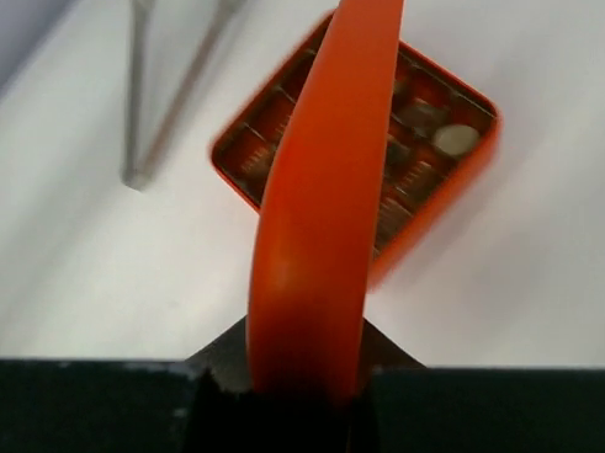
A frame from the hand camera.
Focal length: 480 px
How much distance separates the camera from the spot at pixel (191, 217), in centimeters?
48.1 cm
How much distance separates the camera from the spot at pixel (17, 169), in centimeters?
57.3 cm
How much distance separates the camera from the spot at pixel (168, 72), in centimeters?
53.1 cm
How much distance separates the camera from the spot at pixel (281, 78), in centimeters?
42.0 cm
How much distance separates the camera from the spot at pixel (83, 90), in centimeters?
56.6 cm
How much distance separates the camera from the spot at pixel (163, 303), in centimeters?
47.0 cm
